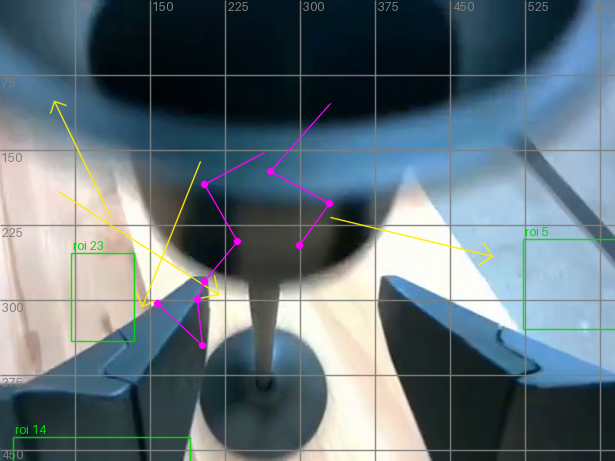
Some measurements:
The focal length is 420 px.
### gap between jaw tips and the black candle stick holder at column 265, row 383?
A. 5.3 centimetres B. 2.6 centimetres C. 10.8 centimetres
C

